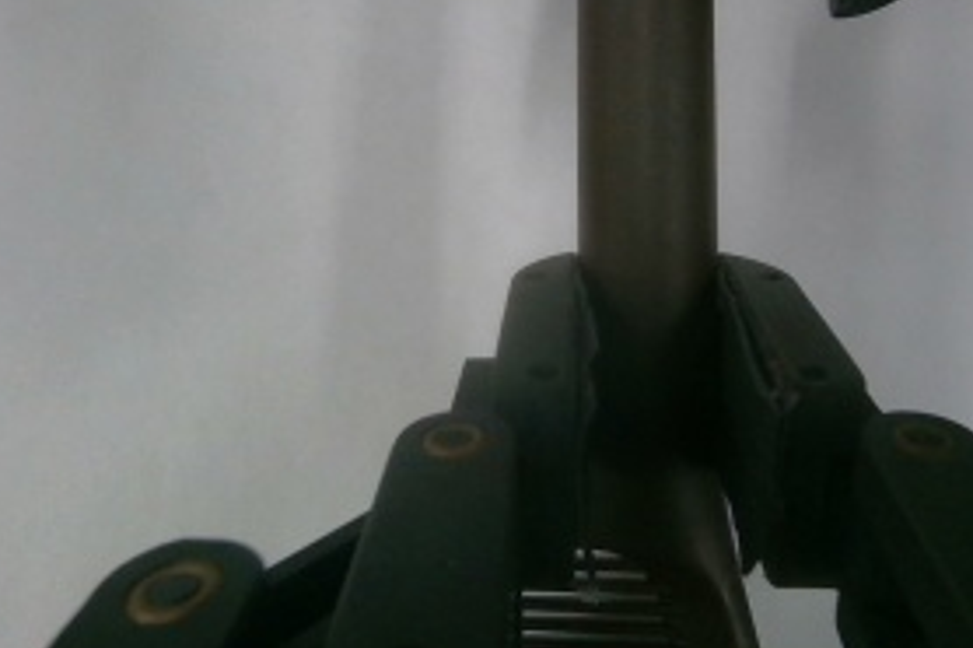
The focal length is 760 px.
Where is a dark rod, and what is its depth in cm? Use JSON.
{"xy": [649, 183], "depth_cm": 8.2}
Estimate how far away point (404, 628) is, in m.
0.05
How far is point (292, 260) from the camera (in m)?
0.16
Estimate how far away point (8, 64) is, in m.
0.16
